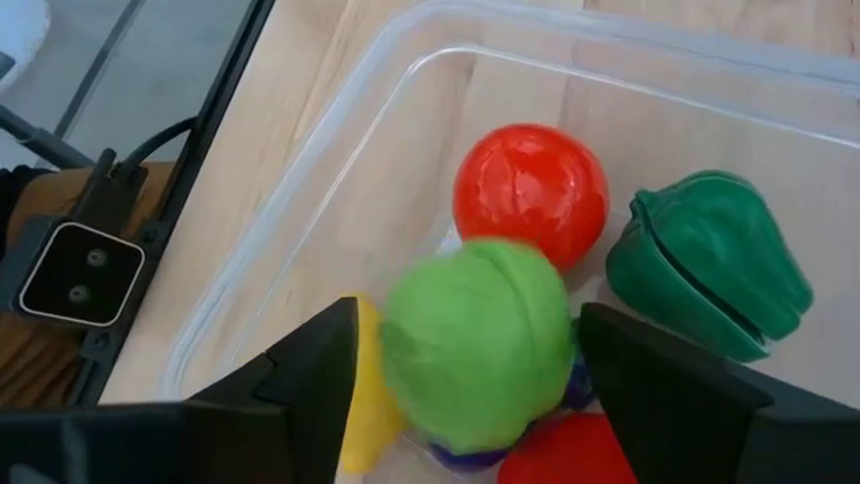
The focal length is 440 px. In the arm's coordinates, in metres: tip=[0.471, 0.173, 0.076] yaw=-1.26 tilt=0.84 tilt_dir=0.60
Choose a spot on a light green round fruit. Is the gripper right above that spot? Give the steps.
Light green round fruit: at (469, 351)
Spot straight below the gripper: (467, 318)
Gap right in the image ~ 0.002 m
Gap up in the image ~ -0.010 m
Image right, in the arm's axes = (cos(yaw), sin(yaw)) = (cos(-1.26), sin(-1.26)) = (0.306, -0.952)
Image up, in the arm's axes = (-sin(yaw), cos(yaw)) = (0.952, 0.306)
Move = gap right * image right + gap up * image up = 0.002 * (0.306, -0.952) + (-0.010) * (0.952, 0.306) = (-0.009, -0.005) m
Target = tip + move = (0.471, 0.173) + (-0.009, -0.005) = (0.462, 0.168) m
Length of the move = sqrt((-0.009)**2 + (-0.005)**2) = 0.010 m
Lined up (within 0.02 m)? 0.010 < 0.02, so yes
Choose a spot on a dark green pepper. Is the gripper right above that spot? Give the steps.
Dark green pepper: at (706, 262)
Spot straight below the gripper: (467, 318)
Gap right in the image ~ 0.062 m
Gap up in the image ~ 0.015 m
Image right, in the arm's axes = (cos(yaw), sin(yaw)) = (cos(-1.26), sin(-1.26)) = (0.306, -0.952)
Image up, in the arm's axes = (-sin(yaw), cos(yaw)) = (0.952, 0.306)
Move = gap right * image right + gap up * image up = 0.062 * (0.306, -0.952) + 0.015 * (0.952, 0.306) = (0.033, -0.054) m
Target = tip + move = (0.471, 0.173) + (0.033, -0.054) = (0.504, 0.119) m
Length of the move = sqrt(0.033**2 + (-0.054)**2) = 0.063 m
Lined up (within 0.02 m)? 0.063 >= 0.02, so no
